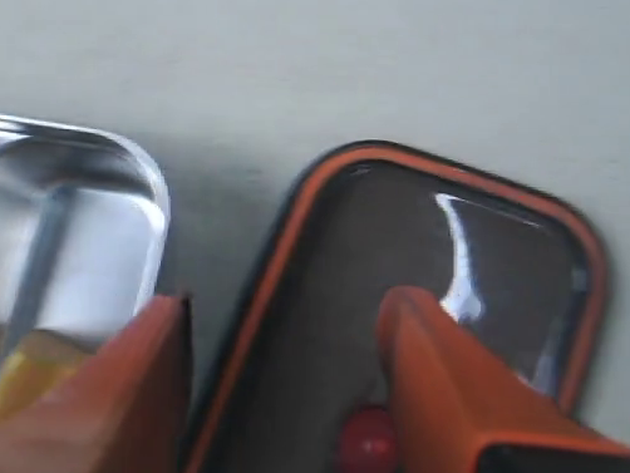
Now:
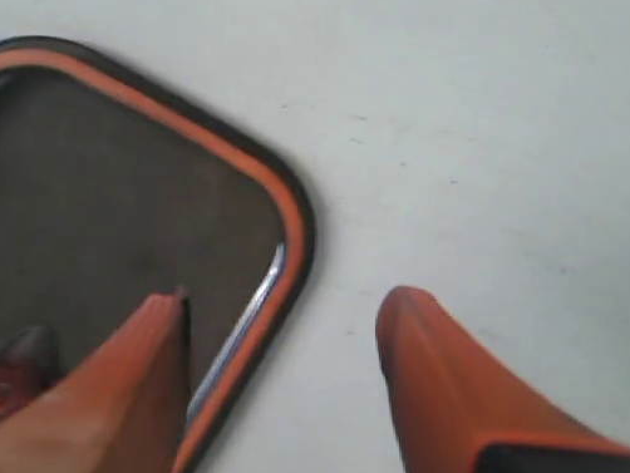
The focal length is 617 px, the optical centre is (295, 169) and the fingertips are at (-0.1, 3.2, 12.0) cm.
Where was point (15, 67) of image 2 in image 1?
[360, 160]
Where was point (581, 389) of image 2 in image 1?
out of view
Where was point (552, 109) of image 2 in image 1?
out of view
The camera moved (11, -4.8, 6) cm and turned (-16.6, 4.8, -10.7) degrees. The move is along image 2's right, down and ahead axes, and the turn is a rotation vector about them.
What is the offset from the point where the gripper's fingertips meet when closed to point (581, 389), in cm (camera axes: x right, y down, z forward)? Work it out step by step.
In image 1: out of view, so can't triangulate
Estimated depth ≈ 25.9 cm
Right of the camera ≈ 11.9 cm
Down from the camera ≈ 9.1 cm
From the fingertips = (right, down, depth) - fingertips = (11.9, 9.1, 25.9) - (-0.1, 3.2, 12.0) = (12.0, 5.9, 13.9) cm
Between the fingers? no
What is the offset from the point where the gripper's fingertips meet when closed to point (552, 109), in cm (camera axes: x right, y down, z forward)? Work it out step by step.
In image 1: out of view, so can't triangulate
Estimated depth ≈ 25.0 cm
Right of the camera = (x - centre x) * depth / focal length = (552 - 295) * 25.0 / 617 = 10.4 cm
Down from the camera = (y - centre y) * depth / focal length = (109 - 169) * 25.0 / 617 = -2.4 cm
From the fingertips = (right, down, depth) - fingertips = (10.4, -2.4, 25.0) - (-0.1, 3.2, 12.0) = (10.5, -5.6, 13.0) cm
Between the fingers? no
